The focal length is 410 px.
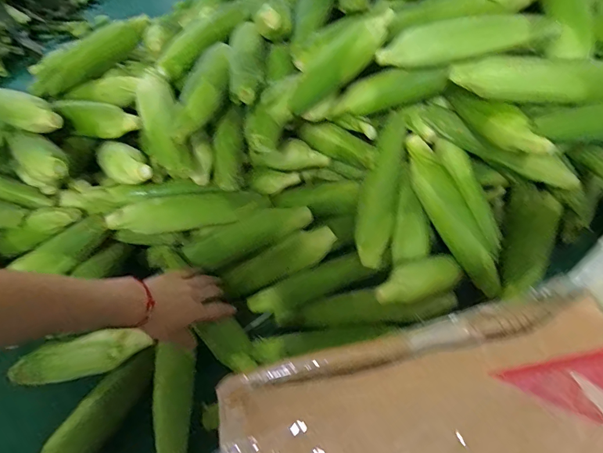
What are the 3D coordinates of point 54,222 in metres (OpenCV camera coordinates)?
(-0.367, -0.007, 0.618)

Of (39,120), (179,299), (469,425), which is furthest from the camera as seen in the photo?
(39,120)

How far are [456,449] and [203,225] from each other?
0.478 m

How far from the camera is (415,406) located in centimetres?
29.5

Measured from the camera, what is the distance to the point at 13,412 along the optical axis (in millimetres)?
628

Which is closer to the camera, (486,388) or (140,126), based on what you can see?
(486,388)

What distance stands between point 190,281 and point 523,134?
0.480 meters

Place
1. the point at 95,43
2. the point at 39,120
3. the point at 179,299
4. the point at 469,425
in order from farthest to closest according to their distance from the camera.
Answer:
the point at 95,43 → the point at 39,120 → the point at 179,299 → the point at 469,425

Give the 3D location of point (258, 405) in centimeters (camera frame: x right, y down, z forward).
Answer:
(-3.1, 13.1, 30.4)

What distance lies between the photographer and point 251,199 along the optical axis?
65.4cm

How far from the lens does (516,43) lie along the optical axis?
0.531 m

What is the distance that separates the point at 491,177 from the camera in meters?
0.722

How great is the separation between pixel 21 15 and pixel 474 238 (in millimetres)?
1466

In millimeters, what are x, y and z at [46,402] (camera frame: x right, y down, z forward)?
(-384, 264, 632)

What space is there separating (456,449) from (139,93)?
623mm

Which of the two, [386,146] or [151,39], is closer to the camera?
[386,146]

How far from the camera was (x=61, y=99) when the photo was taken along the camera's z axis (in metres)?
0.676

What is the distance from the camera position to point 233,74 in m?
0.607

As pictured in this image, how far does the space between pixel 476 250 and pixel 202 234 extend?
41.7 cm

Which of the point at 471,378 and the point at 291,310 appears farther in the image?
the point at 291,310

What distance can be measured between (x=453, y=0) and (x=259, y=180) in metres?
0.408

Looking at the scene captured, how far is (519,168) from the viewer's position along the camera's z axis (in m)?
0.612

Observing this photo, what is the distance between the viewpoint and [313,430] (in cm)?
28.9
